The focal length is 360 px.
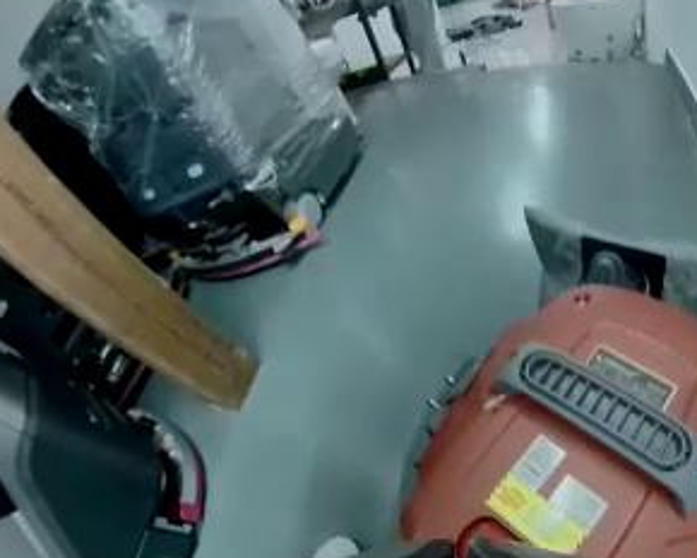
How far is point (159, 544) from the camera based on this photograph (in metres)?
0.721

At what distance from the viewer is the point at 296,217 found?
1309 mm

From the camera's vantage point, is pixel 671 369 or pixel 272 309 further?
pixel 272 309

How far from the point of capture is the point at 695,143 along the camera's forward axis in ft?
2.909

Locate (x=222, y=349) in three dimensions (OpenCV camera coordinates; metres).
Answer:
(-0.338, 0.177, 0.976)

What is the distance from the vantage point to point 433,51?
2.765 m

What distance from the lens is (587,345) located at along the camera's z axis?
202 millimetres

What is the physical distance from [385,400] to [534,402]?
0.631m

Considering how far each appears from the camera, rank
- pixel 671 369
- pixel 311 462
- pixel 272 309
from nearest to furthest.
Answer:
pixel 671 369 → pixel 311 462 → pixel 272 309

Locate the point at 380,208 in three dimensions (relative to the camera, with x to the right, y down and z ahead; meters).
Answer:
(0.110, -0.255, 1.334)

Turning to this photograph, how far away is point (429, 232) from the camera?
3.696 feet

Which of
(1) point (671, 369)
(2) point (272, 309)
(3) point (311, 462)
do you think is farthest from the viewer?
(2) point (272, 309)

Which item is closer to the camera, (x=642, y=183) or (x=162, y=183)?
(x=642, y=183)

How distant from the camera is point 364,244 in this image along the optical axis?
123.6 centimetres

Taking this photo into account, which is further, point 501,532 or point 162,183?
point 162,183

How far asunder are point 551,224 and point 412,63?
2884 mm

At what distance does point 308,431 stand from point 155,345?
16.15 inches

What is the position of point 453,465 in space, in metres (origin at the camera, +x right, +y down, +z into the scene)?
(0.066, 0.124, 0.215)

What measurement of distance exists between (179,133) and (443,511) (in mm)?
1237

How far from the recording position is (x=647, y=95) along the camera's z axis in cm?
119.0

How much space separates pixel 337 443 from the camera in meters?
0.791

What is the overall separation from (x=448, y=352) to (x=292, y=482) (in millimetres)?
480

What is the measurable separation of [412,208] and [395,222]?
3.21 inches
